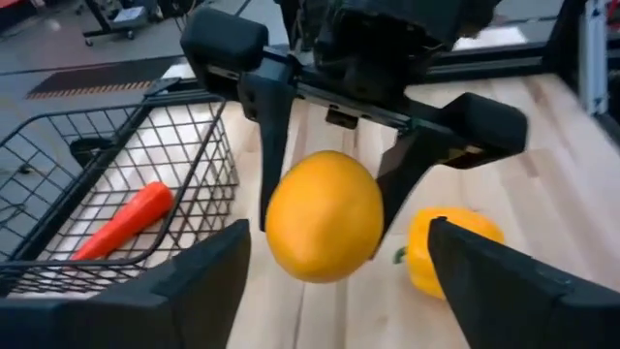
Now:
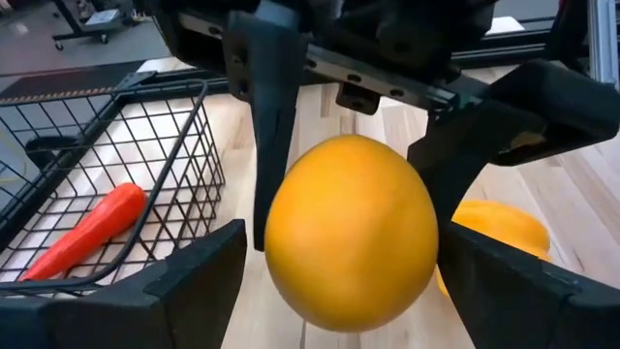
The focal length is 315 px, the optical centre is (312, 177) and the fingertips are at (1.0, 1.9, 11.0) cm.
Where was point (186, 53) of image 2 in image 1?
[211, 87]
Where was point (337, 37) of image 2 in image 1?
[319, 78]
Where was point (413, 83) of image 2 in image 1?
[377, 110]
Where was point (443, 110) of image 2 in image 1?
[402, 128]
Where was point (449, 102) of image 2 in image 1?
[406, 123]
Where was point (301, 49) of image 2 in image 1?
[290, 95]
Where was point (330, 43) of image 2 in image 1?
[315, 81]
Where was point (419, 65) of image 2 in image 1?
[378, 99]
